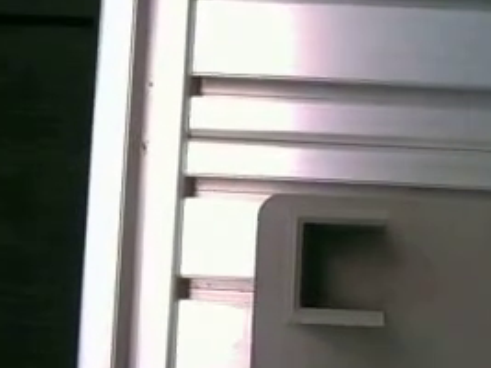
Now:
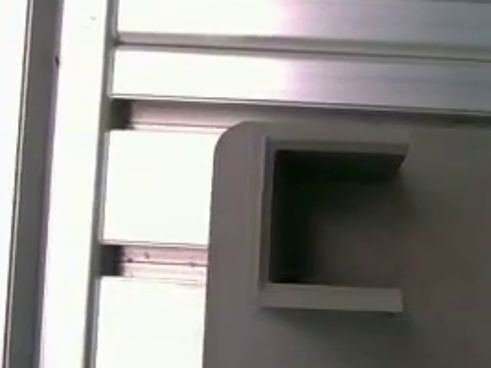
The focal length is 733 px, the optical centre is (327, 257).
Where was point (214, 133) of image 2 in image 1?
[257, 199]
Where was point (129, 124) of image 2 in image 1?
[197, 192]
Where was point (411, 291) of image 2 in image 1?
[392, 311]
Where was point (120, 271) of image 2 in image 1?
[190, 295]
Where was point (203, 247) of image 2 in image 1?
[249, 279]
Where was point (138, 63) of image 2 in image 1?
[204, 151]
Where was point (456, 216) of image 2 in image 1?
[424, 258]
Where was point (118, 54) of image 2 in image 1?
[190, 144]
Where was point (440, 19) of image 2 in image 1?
[413, 120]
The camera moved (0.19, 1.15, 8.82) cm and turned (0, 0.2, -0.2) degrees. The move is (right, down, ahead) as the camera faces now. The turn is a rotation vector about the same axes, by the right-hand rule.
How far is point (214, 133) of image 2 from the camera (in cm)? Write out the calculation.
Match in image 1: (257, 199)
Lens distortion: small
With the camera's turn undone = (257, 199) rotated by (0, -0.2, 0.2) degrees = (255, 199)
Parallax in y = 199 − 133 = 66 px
Pixels from centre = 199 − 257 = -58 px
Depth = (focal length × move down − pixels from centre × move ahead) ÷ parallax = (733 × 1.15 − (-58) × 8.82) ÷ 66 = (842.95 − (-511.56)) ÷ 66 = 1354.51 ÷ 66 = 20.5 cm
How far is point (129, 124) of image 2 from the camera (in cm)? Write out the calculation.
Match in image 1: (197, 192)
Lens distortion: small
With the camera's turn undone = (197, 192) rotated by (0, -0.2, 0.2) degrees = (195, 192)
Parallax in y = 192 − 124 = 68 px
Pixels from centre = 192 − 257 = -65 px
Depth = (focal length × move down − pixels from centre × move ahead) ÷ parallax = (733 × 1.15 − (-65) × 8.82) ÷ 68 = (842.95 − (-573.3)) ÷ 68 = 1416.25 ÷ 68 = 20.8 cm
